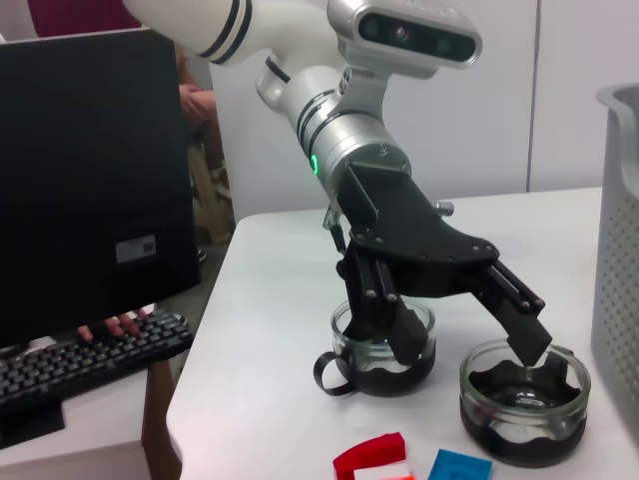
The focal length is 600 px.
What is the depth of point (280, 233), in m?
0.725
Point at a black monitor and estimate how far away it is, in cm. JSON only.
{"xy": [95, 180], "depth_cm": 71.1}
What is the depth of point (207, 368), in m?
0.488
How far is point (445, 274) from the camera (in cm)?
34.7
